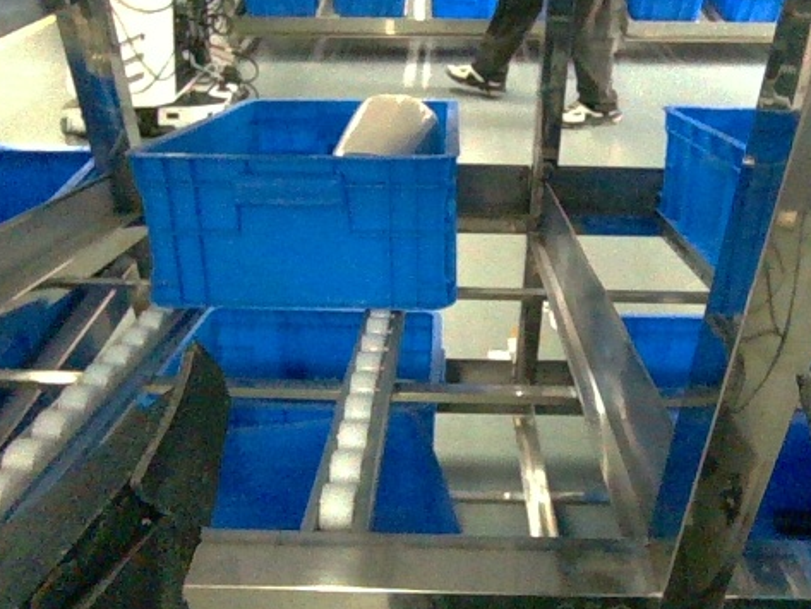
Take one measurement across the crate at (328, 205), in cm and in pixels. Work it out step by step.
Physical size ≈ 30.0 cm
Endpoints: (144, 205), (455, 205)
Size in the image = 455 - 144 = 311 px
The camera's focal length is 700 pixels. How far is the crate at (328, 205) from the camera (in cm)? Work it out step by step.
Depth = focal length × physical size / size in the image = 700 × 30.0 / 311 = 67.5 cm
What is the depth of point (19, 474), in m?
0.48
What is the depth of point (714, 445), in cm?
33.8
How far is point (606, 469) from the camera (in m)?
0.55
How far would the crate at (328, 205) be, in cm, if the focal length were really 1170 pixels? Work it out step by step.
Depth = focal length × physical size / size in the image = 1170 × 30.0 / 311 = 112.9 cm
